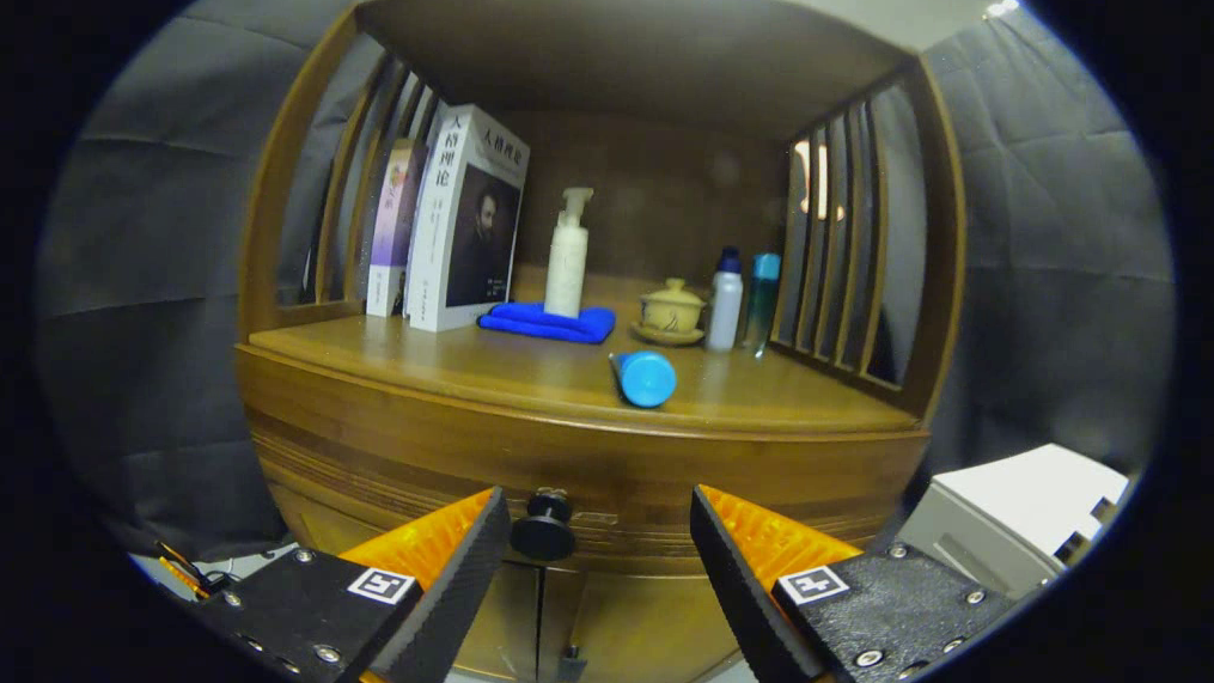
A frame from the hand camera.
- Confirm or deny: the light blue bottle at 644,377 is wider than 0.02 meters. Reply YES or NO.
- YES
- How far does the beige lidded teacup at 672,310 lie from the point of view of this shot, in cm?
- 43.8 centimeters
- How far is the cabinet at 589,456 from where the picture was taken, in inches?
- 8.1 inches
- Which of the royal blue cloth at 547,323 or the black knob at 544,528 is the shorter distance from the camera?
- the black knob
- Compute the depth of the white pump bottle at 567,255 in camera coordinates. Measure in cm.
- 45.8 centimeters
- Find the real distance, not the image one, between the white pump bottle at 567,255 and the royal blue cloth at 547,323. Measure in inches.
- 4.1 inches
